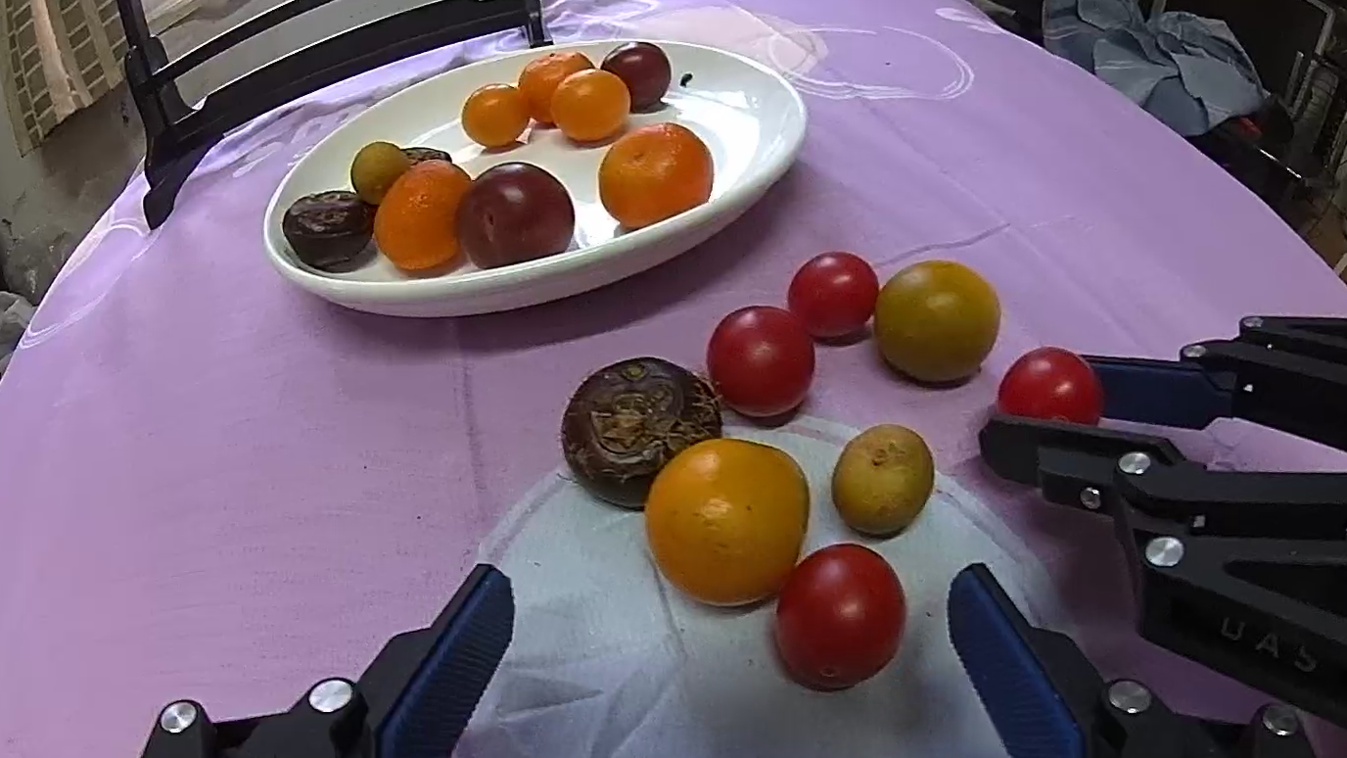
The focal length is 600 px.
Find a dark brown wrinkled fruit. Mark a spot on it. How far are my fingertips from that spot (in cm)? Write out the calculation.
Where the fingertips would meet: pixel (727, 570), depth ≈ 13.1 cm
Dark brown wrinkled fruit: pixel (633, 427), depth ≈ 14.8 cm
Ahead = object depth − fingertip depth = 14.8 − 13.1 = 1.7 cm
Right of the fingertips ≈ -2.3 cm
Down from the fingertips ≈ -3.1 cm
Straight-line distance = √(ahead² + right² + down²) = √(1.7² + (-2.3)² + (-3.1)²) = 4.2 cm
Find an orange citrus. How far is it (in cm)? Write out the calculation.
Location: (726, 519)
Opposite edges: (709, 603), (742, 440)
Apparent span = √((742 − 709)² + (603 − 440)²) = 166 px
True span ≈ 3.6 cm
Depth = focal length × true span / apparent span = 600 × 3.6 / 166 = 13.0 cm
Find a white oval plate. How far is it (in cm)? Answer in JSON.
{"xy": [737, 71], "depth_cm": 28.9}
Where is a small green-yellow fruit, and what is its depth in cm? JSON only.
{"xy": [882, 480], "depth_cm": 13.7}
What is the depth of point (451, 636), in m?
0.09
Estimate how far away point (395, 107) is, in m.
0.28
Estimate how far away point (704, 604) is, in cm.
14.0
